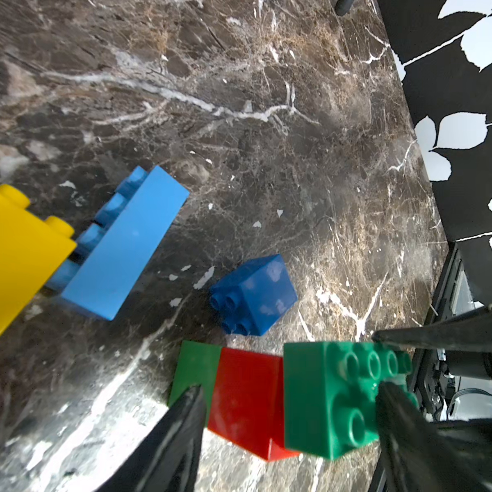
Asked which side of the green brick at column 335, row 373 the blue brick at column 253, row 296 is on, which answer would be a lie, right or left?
right
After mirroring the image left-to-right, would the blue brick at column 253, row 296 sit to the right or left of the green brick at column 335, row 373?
right
